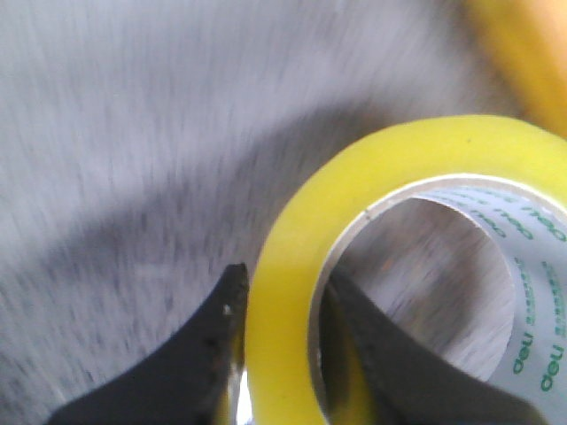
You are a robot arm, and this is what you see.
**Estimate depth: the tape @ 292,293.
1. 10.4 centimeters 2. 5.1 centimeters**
1.

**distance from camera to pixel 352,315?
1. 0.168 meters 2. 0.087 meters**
2.

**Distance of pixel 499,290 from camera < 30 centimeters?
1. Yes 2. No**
1.

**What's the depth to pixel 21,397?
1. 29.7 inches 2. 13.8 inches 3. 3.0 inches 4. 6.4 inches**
4.

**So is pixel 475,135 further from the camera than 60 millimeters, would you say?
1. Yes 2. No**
1.

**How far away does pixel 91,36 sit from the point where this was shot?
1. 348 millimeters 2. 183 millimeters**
2.

